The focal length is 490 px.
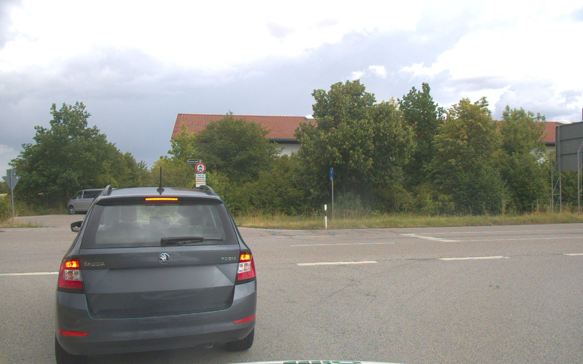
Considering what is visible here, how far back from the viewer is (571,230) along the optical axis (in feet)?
59.6

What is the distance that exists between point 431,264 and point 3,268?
8.30 m

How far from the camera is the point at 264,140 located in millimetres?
37750

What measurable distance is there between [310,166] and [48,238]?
1752cm

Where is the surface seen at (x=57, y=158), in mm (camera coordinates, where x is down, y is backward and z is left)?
(-1737, -44137, 21514)

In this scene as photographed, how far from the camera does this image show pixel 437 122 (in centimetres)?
3927

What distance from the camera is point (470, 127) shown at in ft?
106

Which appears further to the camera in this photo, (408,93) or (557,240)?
(408,93)

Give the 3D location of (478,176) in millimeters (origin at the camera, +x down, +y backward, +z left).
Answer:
(-139, -30720, -11386)

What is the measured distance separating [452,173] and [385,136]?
23.0 feet

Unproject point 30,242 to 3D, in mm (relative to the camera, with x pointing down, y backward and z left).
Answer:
(1965, -15894, 8618)

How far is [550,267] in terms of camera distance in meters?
8.92

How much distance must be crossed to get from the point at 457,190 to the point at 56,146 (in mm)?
31574

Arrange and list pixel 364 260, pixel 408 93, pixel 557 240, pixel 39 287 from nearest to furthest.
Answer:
pixel 39 287
pixel 364 260
pixel 557 240
pixel 408 93

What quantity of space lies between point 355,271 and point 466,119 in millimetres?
26451

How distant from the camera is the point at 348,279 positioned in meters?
8.06

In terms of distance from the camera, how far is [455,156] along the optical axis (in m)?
32.7

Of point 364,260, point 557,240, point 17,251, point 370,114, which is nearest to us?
point 364,260

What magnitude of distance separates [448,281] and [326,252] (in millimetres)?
4267

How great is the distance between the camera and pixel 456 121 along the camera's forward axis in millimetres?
32002

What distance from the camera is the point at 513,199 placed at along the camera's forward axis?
3105 centimetres

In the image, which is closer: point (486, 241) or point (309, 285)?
point (309, 285)

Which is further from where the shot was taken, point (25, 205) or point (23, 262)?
point (25, 205)
